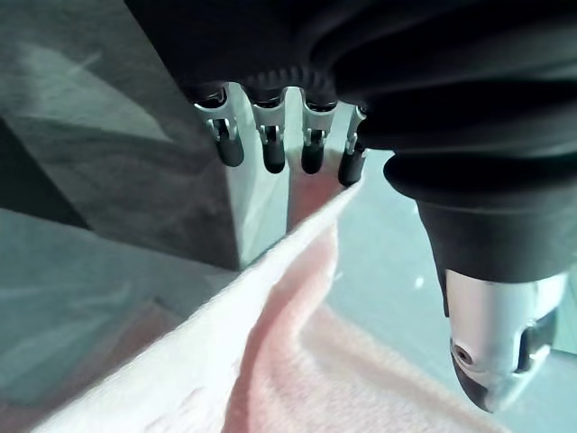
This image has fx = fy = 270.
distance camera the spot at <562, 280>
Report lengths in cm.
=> The camera is 6.4 centimeters from the spot at <562, 280>.
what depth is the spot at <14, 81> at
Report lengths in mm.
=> 132 millimeters from the camera.
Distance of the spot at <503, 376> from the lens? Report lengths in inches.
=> It's about 3.2 inches away.
